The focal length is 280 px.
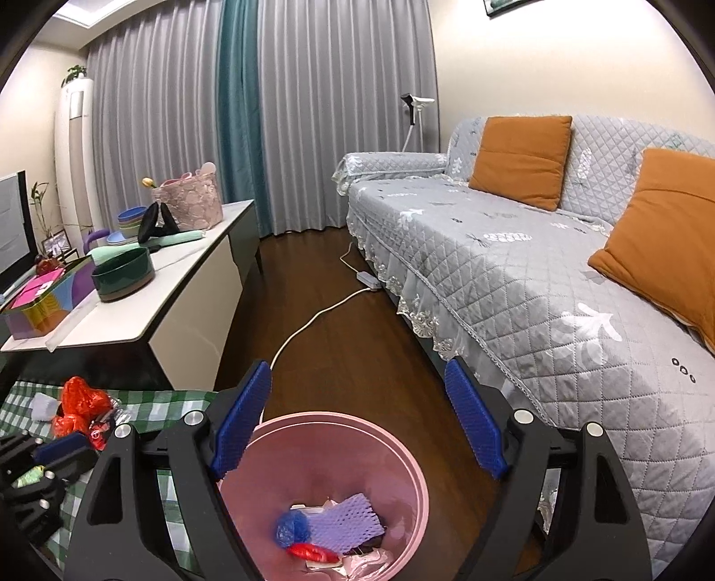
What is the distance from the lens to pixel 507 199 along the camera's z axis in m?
0.918

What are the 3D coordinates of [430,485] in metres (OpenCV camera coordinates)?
(0.153, 0.399, 0.456)

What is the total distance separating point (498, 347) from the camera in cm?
39.1

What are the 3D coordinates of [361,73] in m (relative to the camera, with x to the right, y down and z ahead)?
(0.035, -1.682, 1.611)

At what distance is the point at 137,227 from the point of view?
2.145ft

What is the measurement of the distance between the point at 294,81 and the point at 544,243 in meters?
2.016

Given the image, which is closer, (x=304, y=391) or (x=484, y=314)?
(x=484, y=314)

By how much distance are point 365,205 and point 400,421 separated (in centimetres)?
86.8

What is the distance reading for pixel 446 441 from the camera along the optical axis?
1.792 feet

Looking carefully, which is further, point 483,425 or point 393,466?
point 393,466

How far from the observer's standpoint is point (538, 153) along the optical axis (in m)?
0.779

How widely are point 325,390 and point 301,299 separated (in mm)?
538

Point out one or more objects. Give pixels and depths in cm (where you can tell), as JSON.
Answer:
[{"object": "pink basin", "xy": [402, 451], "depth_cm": 27.7}, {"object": "purple foam sheet", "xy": [344, 522], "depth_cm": 34.1}, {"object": "red bag", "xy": [312, 553]}, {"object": "blue bag", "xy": [291, 529]}]

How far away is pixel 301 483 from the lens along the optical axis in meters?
0.372

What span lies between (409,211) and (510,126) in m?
0.710

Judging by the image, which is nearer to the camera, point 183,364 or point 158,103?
point 183,364

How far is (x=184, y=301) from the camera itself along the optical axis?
43.2 centimetres

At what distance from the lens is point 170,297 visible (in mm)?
373
